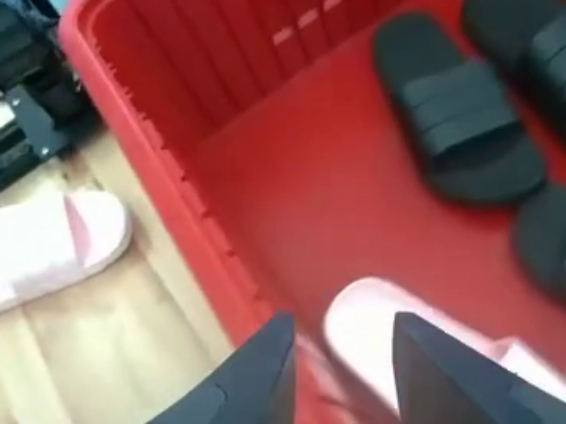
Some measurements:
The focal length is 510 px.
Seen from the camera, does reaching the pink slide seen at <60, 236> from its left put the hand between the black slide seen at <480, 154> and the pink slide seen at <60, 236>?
No

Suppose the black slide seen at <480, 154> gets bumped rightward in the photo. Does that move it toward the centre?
No

